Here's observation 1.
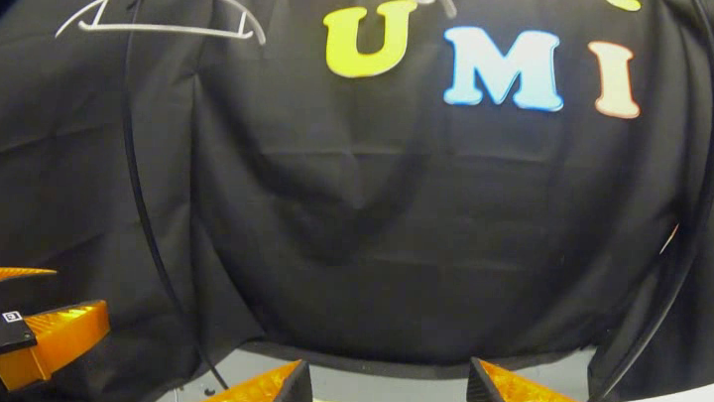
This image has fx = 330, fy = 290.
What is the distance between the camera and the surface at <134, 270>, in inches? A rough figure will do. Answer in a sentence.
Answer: The surface at <134, 270> has a depth from the camera of 31 inches.
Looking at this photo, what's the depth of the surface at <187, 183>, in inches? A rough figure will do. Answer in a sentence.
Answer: From where the picture was taken, the surface at <187, 183> is about 40 inches away.
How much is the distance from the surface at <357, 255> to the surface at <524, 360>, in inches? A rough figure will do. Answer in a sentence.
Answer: The straight-line distance between the surface at <357, 255> and the surface at <524, 360> is 32 inches.
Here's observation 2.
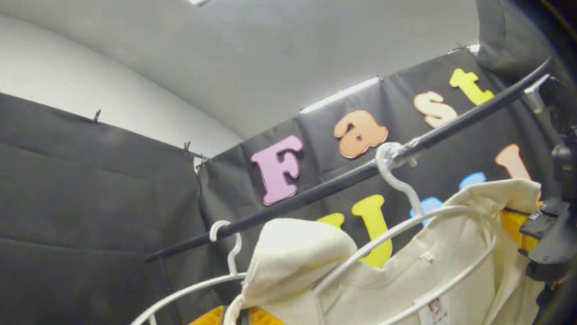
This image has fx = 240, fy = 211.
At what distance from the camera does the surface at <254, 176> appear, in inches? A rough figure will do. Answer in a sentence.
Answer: The surface at <254, 176> appears at a camera distance of 46 inches.
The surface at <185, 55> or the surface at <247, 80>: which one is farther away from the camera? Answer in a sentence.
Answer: Between the surface at <247, 80> and the surface at <185, 55>, the one that lies farther from the camera is the surface at <247, 80>.
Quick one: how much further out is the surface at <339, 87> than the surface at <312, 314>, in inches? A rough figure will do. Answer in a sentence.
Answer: The distance from the camera to the surface at <339, 87> exceeds that to the surface at <312, 314> by 90 inches.
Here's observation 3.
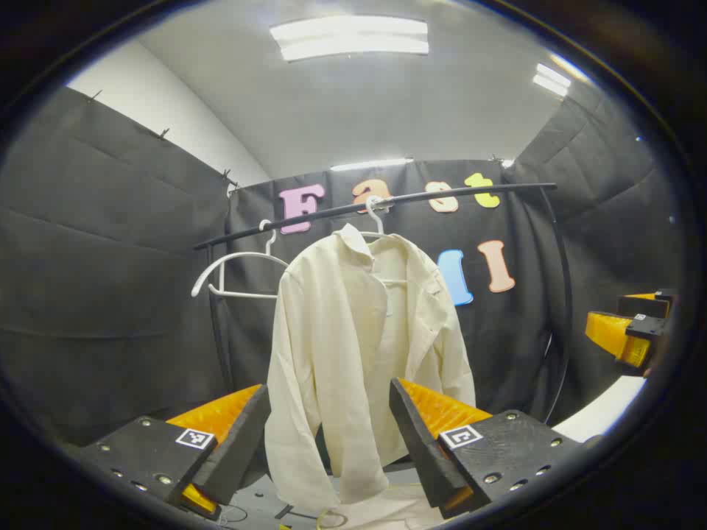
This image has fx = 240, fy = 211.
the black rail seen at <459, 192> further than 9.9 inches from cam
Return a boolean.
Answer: True
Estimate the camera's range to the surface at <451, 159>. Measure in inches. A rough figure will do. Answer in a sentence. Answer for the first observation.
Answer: The scene depth at the surface at <451, 159> is 33 inches.
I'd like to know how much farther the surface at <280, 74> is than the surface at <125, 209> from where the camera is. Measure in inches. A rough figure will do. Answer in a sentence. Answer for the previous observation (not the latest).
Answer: From the camera, the surface at <280, 74> is more distant than the surface at <125, 209> by 55 inches.
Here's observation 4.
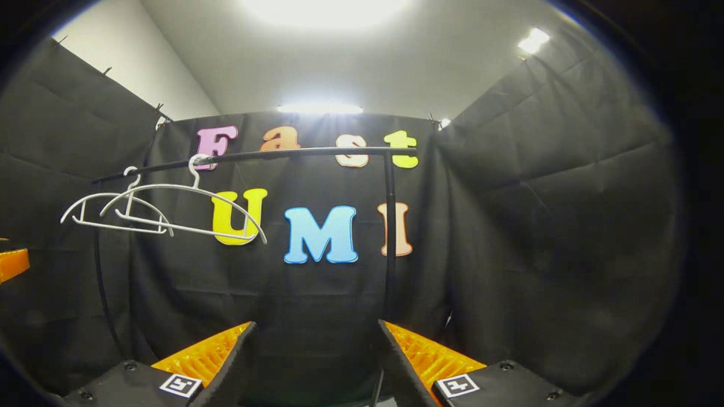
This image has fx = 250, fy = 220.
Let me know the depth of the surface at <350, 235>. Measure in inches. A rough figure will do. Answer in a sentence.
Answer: The surface at <350, 235> lies at roughly 43 inches from the camera.
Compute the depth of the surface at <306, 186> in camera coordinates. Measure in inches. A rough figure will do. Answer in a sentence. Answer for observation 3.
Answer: Measured from the camera, the surface at <306, 186> is 53 inches away.
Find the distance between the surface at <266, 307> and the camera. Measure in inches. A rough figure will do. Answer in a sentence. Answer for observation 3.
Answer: From where the picture was taken, the surface at <266, 307> is about 41 inches away.
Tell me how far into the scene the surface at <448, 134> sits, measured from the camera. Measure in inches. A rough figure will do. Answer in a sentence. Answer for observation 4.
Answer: The depth of the surface at <448, 134> is 48 inches.
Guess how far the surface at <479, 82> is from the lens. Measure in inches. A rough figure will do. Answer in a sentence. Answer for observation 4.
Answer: The surface at <479, 82> lies at roughly 84 inches from the camera.
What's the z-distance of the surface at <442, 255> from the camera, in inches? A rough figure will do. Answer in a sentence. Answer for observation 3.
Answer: The surface at <442, 255> sits 43 inches from the camera.
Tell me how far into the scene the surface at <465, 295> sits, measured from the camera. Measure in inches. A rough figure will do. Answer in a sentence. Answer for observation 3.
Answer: The camera sees the surface at <465, 295> at a depth of 39 inches.
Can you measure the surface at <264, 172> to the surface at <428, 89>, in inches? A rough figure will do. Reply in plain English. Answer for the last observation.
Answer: Straight-line distance, the surface at <264, 172> to the surface at <428, 89>: 86 inches.
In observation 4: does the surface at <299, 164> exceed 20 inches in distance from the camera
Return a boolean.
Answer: True
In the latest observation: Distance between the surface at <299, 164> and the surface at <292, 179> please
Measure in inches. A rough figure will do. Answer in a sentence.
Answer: The direct distance between the surface at <299, 164> and the surface at <292, 179> works out to 4 inches.
